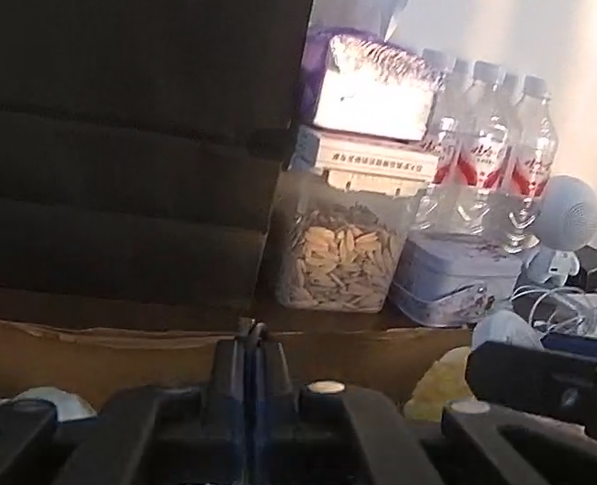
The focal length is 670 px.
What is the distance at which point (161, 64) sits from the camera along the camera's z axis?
44.8 centimetres

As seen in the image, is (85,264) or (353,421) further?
(85,264)

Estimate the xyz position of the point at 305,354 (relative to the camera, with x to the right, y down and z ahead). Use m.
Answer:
(0.004, 0.058, 0.345)

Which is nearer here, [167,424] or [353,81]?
[167,424]

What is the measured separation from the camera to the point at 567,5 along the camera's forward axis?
2.188ft

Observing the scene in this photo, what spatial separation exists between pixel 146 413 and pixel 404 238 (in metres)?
0.48

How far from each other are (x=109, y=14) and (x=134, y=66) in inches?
1.61

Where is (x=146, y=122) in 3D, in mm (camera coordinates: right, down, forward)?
(-107, -84, 459)

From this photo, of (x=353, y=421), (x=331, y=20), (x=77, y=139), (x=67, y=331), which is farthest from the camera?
(x=331, y=20)

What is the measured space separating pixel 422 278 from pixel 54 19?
0.36 m

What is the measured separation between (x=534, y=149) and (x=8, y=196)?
1.629 feet

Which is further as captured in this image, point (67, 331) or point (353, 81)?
point (353, 81)

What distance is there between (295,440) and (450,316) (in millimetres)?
491

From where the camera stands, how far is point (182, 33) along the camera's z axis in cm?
44.5

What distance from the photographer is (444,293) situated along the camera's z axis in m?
0.56

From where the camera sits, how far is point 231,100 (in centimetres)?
46.8

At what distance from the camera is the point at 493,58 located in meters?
0.66

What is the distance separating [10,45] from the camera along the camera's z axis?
1.359 feet

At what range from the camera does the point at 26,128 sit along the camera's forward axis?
43.5cm

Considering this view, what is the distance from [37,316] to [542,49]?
0.57m

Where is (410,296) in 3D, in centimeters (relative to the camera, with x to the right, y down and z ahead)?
(9.8, 4.7, 57.6)

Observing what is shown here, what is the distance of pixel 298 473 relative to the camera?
0.10 m

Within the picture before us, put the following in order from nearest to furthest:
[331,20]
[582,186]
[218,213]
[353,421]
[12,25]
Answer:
[353,421] < [12,25] < [218,213] < [331,20] < [582,186]
